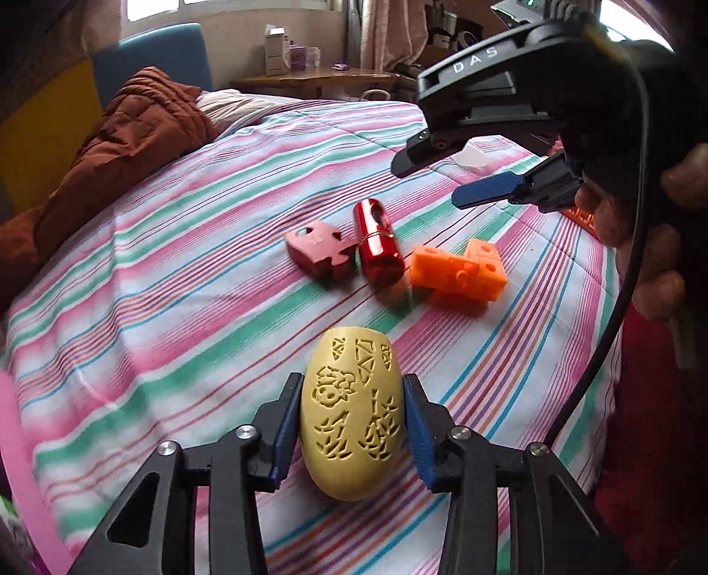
**Scanning upward from the bottom edge of the image, which of the yellow egg at x=352, y=412 or the red block at x=319, y=257 do you hit first?**
the yellow egg

**Suppose a lens blur is added that grows stronger with distance from the camera. Which of the red capsule at x=376, y=248 or the yellow egg at x=352, y=412 would be more blurred?**
the red capsule

**If the image were displayed upside down on a monitor, which of the red capsule at x=376, y=248 or the yellow egg at x=352, y=412 would a viewer see further down the screen?**
the red capsule

